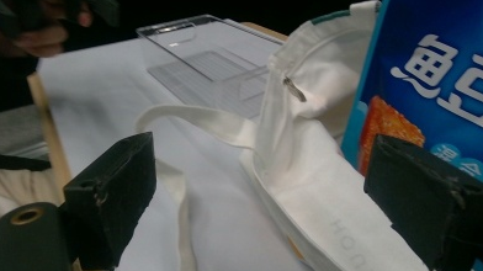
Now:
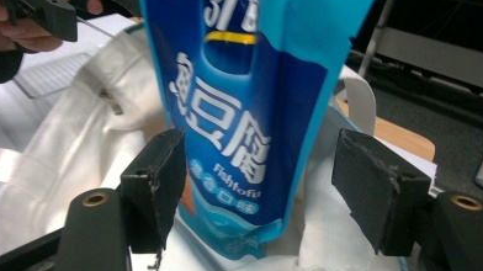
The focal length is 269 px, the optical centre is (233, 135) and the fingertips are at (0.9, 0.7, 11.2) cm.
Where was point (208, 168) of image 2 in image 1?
[473, 153]
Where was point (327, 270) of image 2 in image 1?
out of view
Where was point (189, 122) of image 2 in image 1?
[444, 105]
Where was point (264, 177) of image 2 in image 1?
out of view
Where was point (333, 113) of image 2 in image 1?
out of view
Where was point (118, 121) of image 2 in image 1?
[305, 108]
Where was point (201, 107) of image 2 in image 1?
[474, 87]
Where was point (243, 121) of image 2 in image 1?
out of view
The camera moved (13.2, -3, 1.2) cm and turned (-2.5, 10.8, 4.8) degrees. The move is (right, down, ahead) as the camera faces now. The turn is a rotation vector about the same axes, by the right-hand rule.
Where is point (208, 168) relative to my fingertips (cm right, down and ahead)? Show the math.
Match in image 1: (473, 153)
Lens distortion: small
Corrected for the turn = (473, 153) rotated by (2.5, -10.8, -4.8) degrees = (394, 124)
Parallax in x = 394 - 208 = 186 px
Pixels from centre = 394 - 233 = 161 px
Depth = (focal length * move right - pixels from centre * move ahead) / parallax = (269 * 13.2 - 161 * 1.2) / 186 = (3550.8 - 193.2) / 186 = 3357.6 / 186 = 18.1 cm
Right of the camera = (x - centre x) * depth / focal length = (208 - 233) * 18.1 / 269 = -1.7 cm
Down from the camera = (y - centre y) * depth / focal length = (168 - 135) * 18.1 / 269 = 2.2 cm
From the fingertips = (right, down, depth) - fingertips = (-1.7, 2.2, 18.1) - (0.9, 0.7, 11.2) = (-2.6, 1.5, 6.9) cm
If I closed now, would that point be between the fingertips? no
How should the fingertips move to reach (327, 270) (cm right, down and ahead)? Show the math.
Match in image 1: out of view, so can't triangulate
Depth by eye: about 14.5 cm
Right of the camera = (x - centre x) * depth / focal length = (327 - 233) * 14.5 / 269 = 5.1 cm
Down from the camera = (y - centre y) * depth / focal length = (270 - 135) * 14.5 / 269 = 7.3 cm
From the fingertips = (right, down, depth) - fingertips = (5.1, 7.3, 14.5) - (0.9, 0.7, 11.2) = (4.2, 6.6, 3.3) cm
If I closed now, would that point be between the fingertips? no
